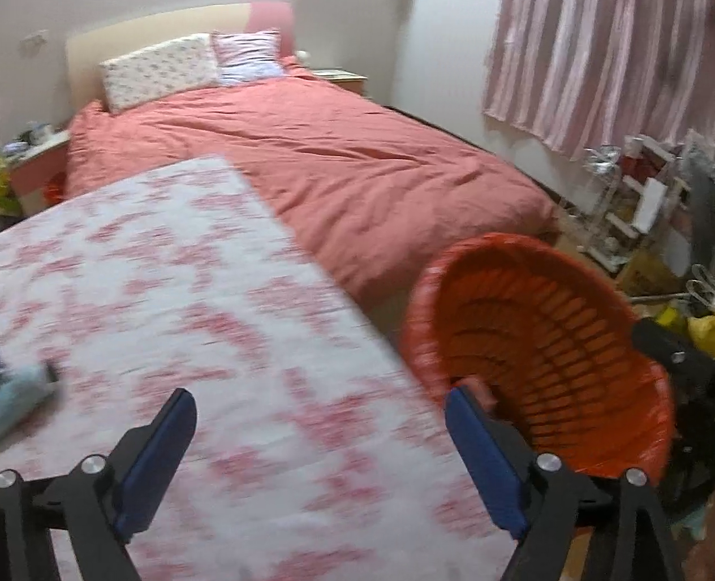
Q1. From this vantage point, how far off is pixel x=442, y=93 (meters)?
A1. 2.533

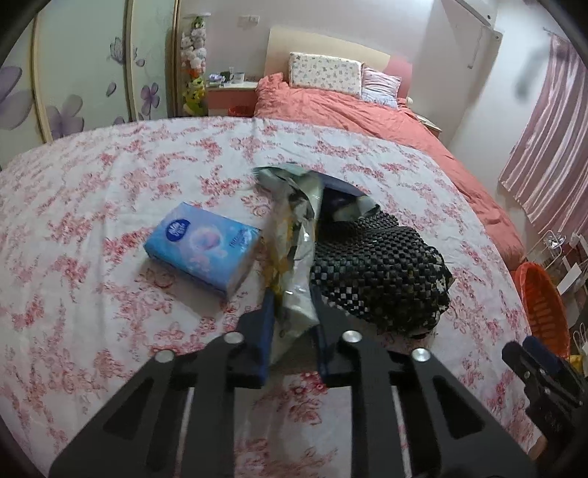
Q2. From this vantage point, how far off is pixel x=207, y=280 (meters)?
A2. 0.131

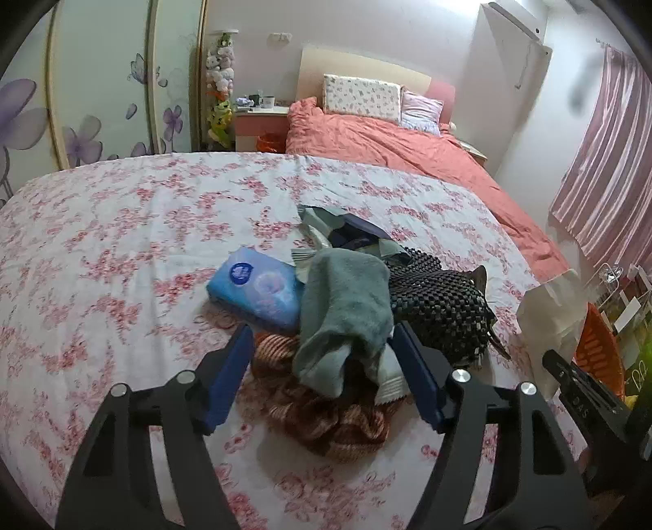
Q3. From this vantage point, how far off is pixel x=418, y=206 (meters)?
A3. 0.337

